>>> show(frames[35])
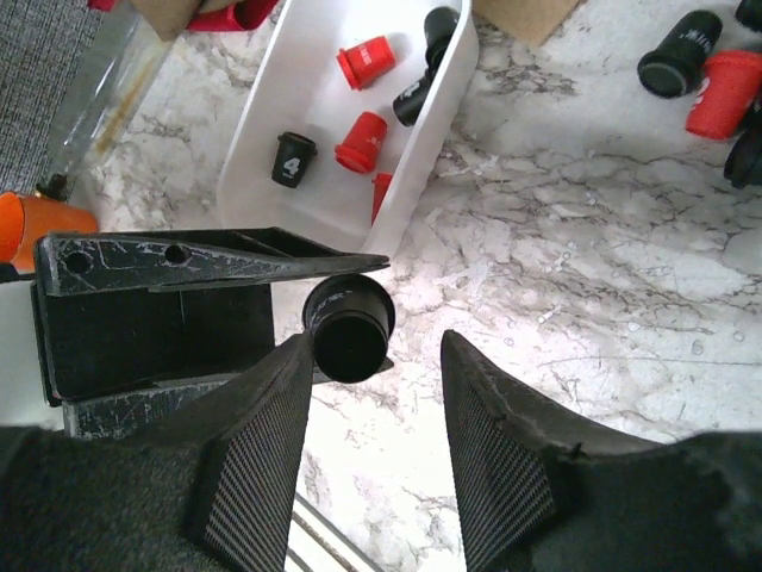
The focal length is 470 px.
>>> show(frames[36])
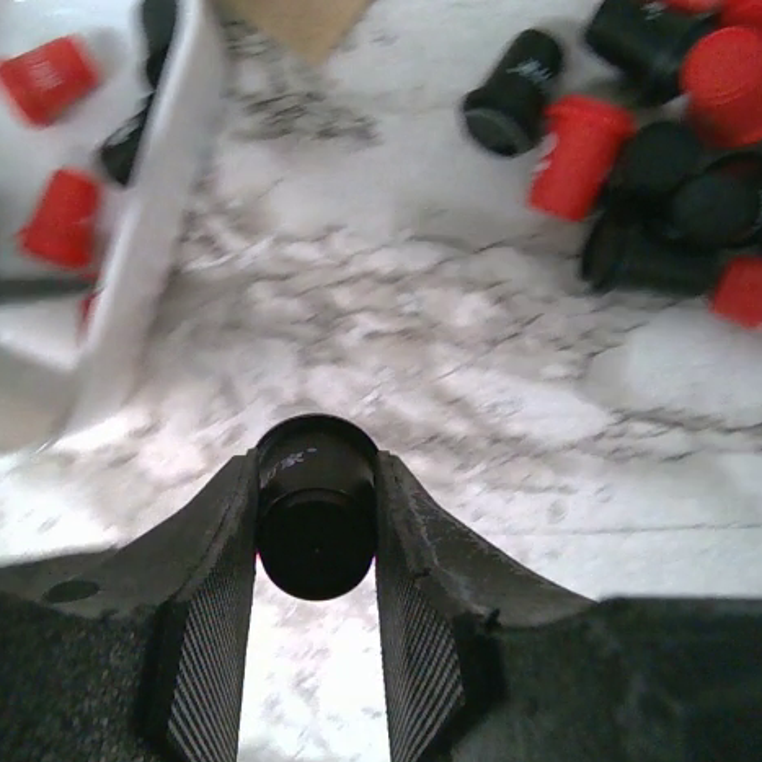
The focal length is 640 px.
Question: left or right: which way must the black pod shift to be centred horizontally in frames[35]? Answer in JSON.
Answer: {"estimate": "left"}

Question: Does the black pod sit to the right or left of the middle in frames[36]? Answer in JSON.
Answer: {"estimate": "right"}

